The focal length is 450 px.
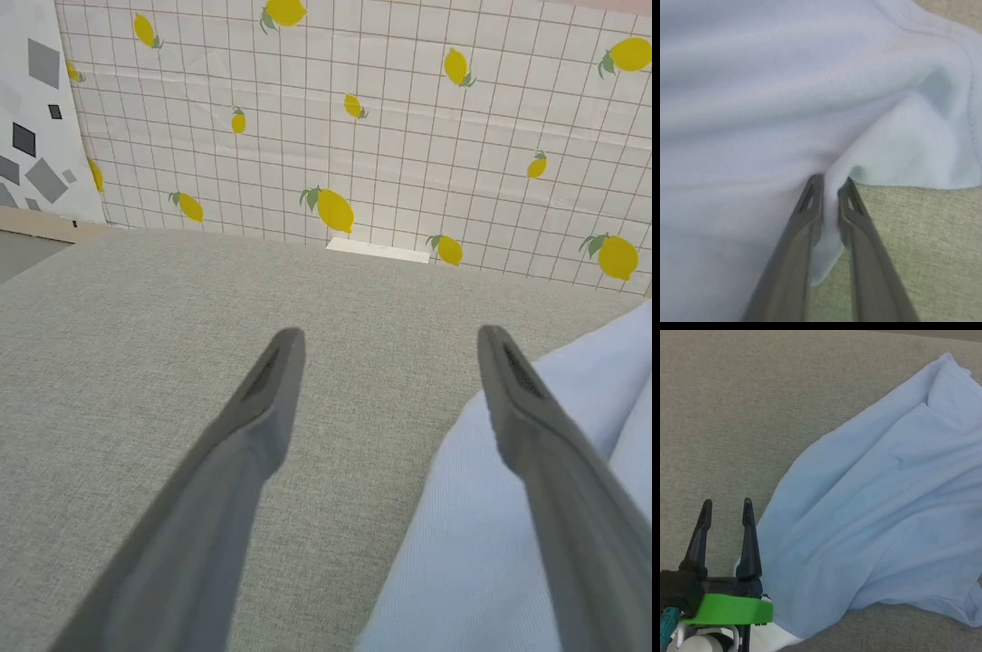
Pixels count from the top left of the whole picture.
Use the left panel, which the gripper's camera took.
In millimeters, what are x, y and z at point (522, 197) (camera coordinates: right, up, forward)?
(383, 254, 821)

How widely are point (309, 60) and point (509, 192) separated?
1.485ft

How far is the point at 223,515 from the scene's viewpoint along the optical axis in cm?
7.0

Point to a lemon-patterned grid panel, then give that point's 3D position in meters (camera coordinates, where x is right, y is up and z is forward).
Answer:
[386,119], at (0.113, 0.394, 0.816)

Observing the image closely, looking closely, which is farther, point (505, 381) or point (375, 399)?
point (375, 399)

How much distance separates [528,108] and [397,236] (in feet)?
1.144

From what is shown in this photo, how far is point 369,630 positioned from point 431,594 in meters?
0.026

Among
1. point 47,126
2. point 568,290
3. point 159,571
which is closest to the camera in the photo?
point 159,571

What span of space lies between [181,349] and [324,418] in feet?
0.368

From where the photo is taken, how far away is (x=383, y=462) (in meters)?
0.226

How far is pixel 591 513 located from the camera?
0.058m

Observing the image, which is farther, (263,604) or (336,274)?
(336,274)

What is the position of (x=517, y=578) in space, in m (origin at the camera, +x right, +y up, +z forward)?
(0.076, -0.101, 0.169)

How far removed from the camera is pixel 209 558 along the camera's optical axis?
6.5cm

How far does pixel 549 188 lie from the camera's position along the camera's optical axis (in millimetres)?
797

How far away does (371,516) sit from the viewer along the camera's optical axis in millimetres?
204

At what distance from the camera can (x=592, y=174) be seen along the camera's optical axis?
0.760m

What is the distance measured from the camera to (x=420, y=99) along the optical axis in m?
0.781
